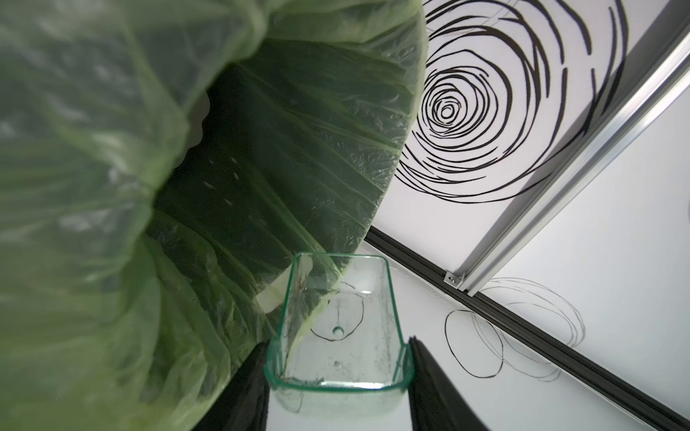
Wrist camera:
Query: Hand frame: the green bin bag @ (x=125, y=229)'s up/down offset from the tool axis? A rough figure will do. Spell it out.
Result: seven centimetres up
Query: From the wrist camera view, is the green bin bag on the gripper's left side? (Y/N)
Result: Y
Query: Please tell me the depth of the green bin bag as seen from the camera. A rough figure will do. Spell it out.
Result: four centimetres
